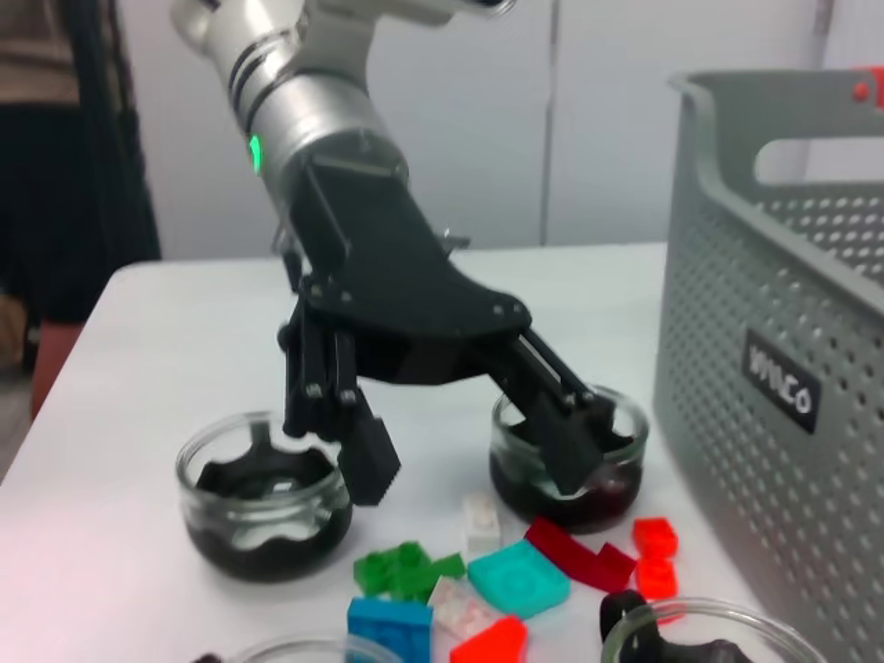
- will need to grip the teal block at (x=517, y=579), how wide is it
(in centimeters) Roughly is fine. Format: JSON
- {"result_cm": 3}
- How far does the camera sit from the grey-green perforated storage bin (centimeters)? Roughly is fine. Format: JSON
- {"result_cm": 33}
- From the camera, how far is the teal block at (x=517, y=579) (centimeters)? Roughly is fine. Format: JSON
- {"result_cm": 36}
